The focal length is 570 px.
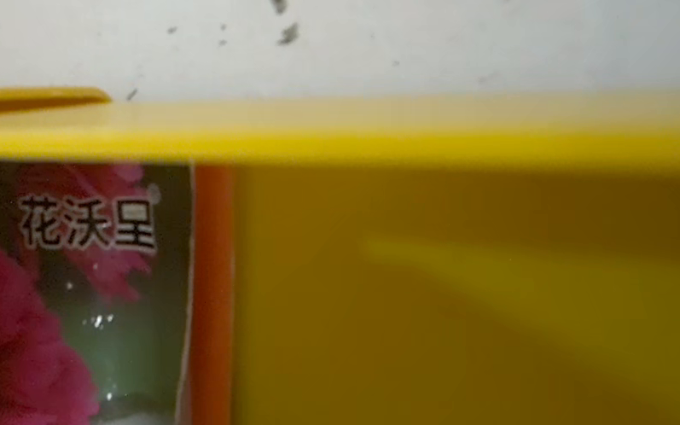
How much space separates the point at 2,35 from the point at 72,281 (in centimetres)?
5.5

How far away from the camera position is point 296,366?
10.1 centimetres

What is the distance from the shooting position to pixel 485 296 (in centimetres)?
9.2

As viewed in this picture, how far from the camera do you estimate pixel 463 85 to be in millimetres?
89

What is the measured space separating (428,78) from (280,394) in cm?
5.4

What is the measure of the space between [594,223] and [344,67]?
0.123 ft

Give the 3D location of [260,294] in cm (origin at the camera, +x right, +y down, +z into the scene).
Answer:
(-1.4, 1.3, 9.9)

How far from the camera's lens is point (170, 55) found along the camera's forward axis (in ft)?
0.318

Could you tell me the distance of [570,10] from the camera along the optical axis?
3.31 inches

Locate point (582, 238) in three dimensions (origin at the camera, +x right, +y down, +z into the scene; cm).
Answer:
(2.9, 0.3, 8.8)

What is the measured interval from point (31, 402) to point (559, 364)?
0.267ft

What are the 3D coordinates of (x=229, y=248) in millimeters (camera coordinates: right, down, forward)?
(-19, 6, 96)

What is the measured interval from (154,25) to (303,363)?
6.1 centimetres

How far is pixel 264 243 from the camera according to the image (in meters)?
0.097

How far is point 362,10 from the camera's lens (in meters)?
0.089

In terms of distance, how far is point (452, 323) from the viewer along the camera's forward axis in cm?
9.4

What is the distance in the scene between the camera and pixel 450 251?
0.302 ft

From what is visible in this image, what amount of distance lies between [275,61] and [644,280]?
2.20 inches
